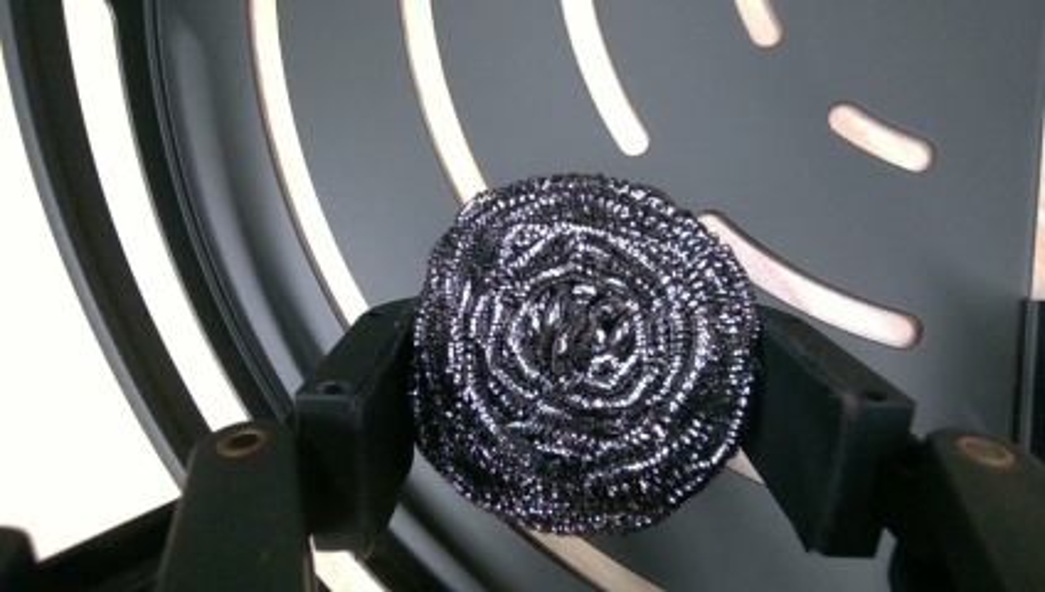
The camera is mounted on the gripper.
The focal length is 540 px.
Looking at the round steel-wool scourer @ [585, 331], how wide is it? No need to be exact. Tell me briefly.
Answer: Something like 5 centimetres.
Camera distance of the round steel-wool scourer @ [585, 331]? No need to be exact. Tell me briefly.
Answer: 7 centimetres, roughly.
